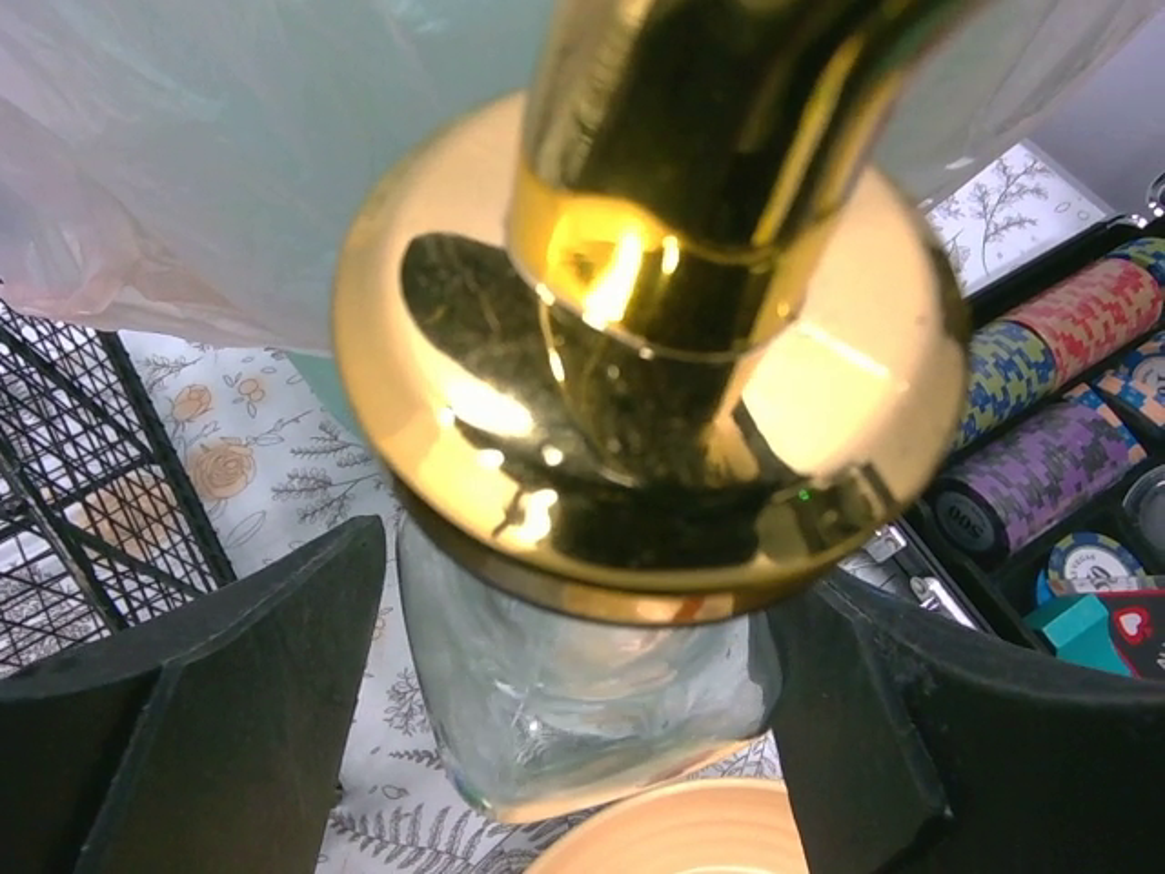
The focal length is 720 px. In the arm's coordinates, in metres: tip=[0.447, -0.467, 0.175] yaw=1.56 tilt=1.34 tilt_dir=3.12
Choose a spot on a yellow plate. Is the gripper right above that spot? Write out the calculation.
Yellow plate: at (701, 827)
Spot straight below the gripper: (546, 658)
Offset right in the image ≈ 0.055 m
Offset up in the image ≈ -0.058 m
Image right, in the arm's axes = (cos(yaw), sin(yaw)) = (cos(1.56), sin(1.56)) = (0.011, 1.000)
Image up, in the arm's axes = (-sin(yaw), cos(yaw)) = (-1.000, 0.011)
Move = offset right × image right + offset up × image up = 0.055 × (0.011, 1.000) + (-0.058) × (-1.000, 0.011) = (0.059, 0.054) m
Target = tip + move = (0.447, -0.467) + (0.059, 0.054) = (0.506, -0.413) m
Distance to move = √(0.059² + 0.054²) = 0.080 m
Lined up (within 0.02 m)? 0.080 ≥ 0.02, so no
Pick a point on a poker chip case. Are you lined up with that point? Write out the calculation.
Poker chip case: at (1045, 481)
Spot straight below the gripper: (546, 658)
Offset right in the image ≈ 0.186 m
Offset up in the image ≈ 0.058 m
Image right, in the arm's axes = (cos(yaw), sin(yaw)) = (cos(1.56), sin(1.56)) = (0.011, 1.000)
Image up, in the arm's axes = (-sin(yaw), cos(yaw)) = (-1.000, 0.011)
Move = offset right × image right + offset up × image up = 0.186 × (0.011, 1.000) + 0.058 × (-1.000, 0.011) = (-0.056, 0.187) m
Target = tip + move = (0.447, -0.467) + (-0.056, 0.187) = (0.391, -0.280) m
Distance to move = √((-0.056)² + 0.187²) = 0.195 m
Lined up (within 0.02 m)? 0.195 ≥ 0.02, so no
